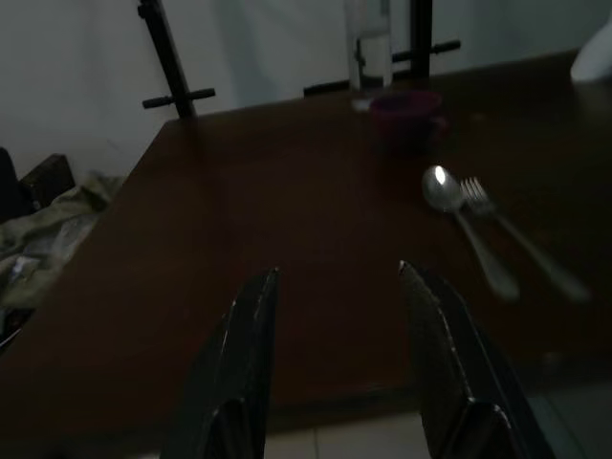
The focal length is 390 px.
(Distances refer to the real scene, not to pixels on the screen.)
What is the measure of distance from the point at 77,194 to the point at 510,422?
4.429ft

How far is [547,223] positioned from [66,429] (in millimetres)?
418

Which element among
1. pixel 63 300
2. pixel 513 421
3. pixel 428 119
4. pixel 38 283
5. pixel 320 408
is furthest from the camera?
pixel 38 283

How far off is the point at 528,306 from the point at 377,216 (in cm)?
17.0

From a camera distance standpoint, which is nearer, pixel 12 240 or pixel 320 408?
pixel 320 408

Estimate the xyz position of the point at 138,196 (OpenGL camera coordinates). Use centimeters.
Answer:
(-23.8, 4.5, -54.2)

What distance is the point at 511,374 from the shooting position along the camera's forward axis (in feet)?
0.236

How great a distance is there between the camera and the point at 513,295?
0.932 feet

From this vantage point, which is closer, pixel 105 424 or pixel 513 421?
pixel 513 421

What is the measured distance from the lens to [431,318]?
0.086 meters

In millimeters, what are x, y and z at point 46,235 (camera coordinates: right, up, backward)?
(-770, -21, -1135)

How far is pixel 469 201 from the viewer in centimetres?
40.2

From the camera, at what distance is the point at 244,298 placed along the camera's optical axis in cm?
9.0

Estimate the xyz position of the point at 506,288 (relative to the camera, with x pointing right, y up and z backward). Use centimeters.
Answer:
(14.8, -4.5, -29.1)

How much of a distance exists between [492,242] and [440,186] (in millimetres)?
87

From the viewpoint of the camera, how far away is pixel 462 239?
35.2cm

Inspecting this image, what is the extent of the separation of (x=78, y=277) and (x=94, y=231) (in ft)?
0.297

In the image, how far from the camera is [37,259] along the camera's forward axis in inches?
39.74

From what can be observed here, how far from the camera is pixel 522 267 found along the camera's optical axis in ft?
1.007

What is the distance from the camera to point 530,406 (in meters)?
0.066

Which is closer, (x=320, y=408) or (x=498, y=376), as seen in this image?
(x=498, y=376)

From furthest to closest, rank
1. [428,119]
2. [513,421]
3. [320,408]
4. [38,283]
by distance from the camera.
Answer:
[38,283] → [428,119] → [320,408] → [513,421]
